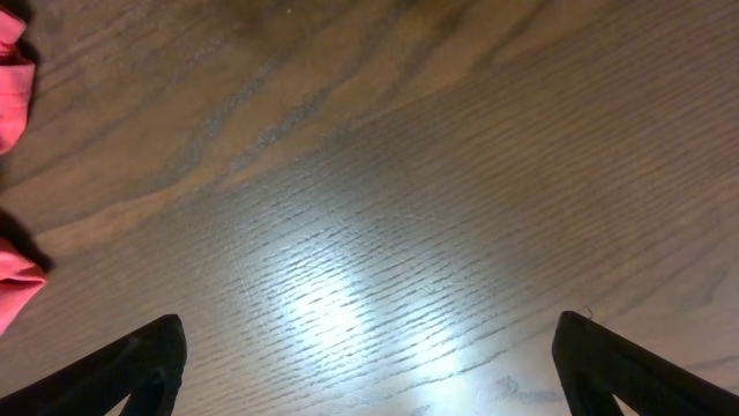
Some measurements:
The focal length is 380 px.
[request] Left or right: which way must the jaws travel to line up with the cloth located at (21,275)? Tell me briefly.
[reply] I'd say left.
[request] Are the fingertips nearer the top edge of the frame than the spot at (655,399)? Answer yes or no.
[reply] Yes.
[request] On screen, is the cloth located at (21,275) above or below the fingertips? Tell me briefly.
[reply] The cloth located at (21,275) appears above the fingertips in the image.
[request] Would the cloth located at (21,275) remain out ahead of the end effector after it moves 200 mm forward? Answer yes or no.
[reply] no
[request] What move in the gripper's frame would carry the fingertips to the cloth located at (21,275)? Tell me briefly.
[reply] Shift 193 mm left, 50 mm down and 99 mm forward.
